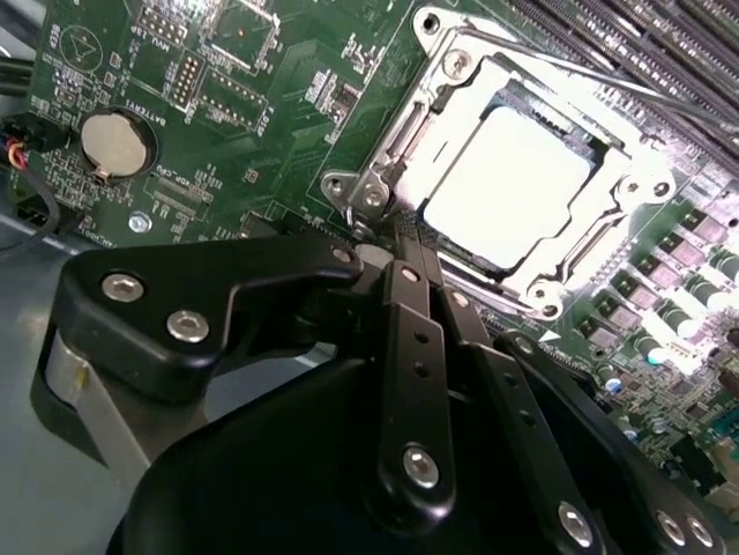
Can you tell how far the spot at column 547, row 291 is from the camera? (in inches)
Around 6.5 inches.

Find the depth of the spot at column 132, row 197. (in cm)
15.5 centimeters from the camera.

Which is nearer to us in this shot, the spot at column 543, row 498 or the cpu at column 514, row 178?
It's the spot at column 543, row 498.

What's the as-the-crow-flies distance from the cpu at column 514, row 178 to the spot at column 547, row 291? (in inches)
About 1.8 inches, straight-line.

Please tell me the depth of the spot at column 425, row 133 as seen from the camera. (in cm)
Somewhere near 13.9 centimeters.

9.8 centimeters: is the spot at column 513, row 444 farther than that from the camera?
No

